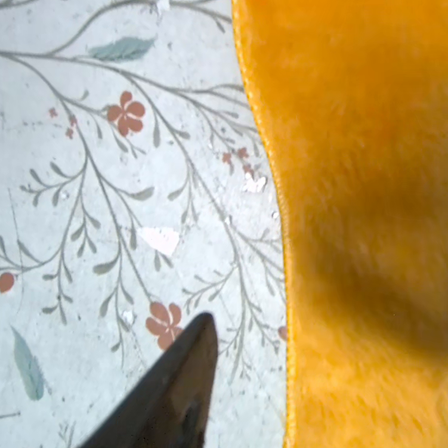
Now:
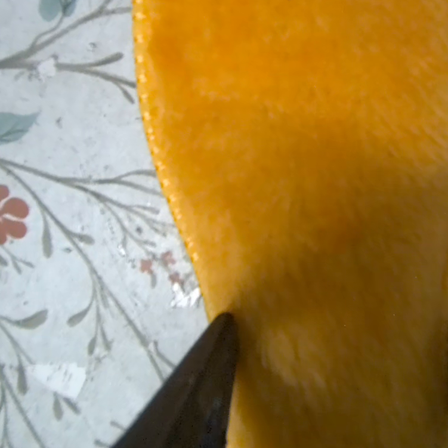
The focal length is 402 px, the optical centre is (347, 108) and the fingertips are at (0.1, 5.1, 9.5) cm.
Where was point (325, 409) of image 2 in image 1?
[366, 271]
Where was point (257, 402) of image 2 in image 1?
[314, 263]
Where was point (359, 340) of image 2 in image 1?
[394, 216]
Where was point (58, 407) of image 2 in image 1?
[158, 261]
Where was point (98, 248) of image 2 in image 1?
[192, 142]
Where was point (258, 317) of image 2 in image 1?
[317, 196]
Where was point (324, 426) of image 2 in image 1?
[365, 284]
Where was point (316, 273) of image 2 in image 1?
[363, 163]
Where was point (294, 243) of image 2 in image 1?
[347, 140]
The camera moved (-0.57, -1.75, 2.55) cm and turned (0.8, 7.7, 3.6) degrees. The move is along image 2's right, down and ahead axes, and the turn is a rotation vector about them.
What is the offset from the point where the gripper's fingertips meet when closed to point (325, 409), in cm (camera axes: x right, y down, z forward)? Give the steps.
In image 1: (366, 271)
Lens distortion: small
Corrected for the turn = (366, 271) rotated by (-0.8, -7.7, -3.6) degrees = (322, 278)
Disparity in y = 278 - 409 = -131 px
Pixels from centre = 278 - 108 = 170 px
Depth = (focal length * move down - pixels from centre * move ahead) / disparity = (402 * (-1.75) - 170 * 2.55) / (-131) = (-703.5 - 433.5) / (-131) = -1137 / (-131) = 8.7 cm
Right of the camera ≈ -0.5 cm
Down from the camera ≈ 6.1 cm
From the fingertips = (right, down, depth) - fingertips = (-0.5, 6.1, 8.7) - (0.1, 5.1, 9.5) = (-0.6, 1.0, -0.8) cm
Between the fingers? yes
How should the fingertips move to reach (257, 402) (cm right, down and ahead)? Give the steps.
In image 1: (314, 263)
Lens distortion: small
Corrected for the turn = (314, 263) rotated by (-0.8, -7.7, -3.6) degrees = (269, 276)
Disparity in y = 276 - 402 = -126 px
Pixels from centre = 276 - 108 = 168 px
Depth = (focal length * move down - pixels from centre * move ahead) / disparity = (402 * (-1.75) - 168 * 2.55) / (-126) = (-703.5 - 428.4) / (-126) = -1131.9 / (-126) = 9.0 cm
Right of the camera ≈ -2.0 cm
Down from the camera ≈ 6.1 cm
From the fingertips = (right, down, depth) - fingertips = (-2.0, 6.1, 9.0) - (0.1, 5.1, 9.5) = (-2.1, 1.0, -0.5) cm
Between the fingers? maybe
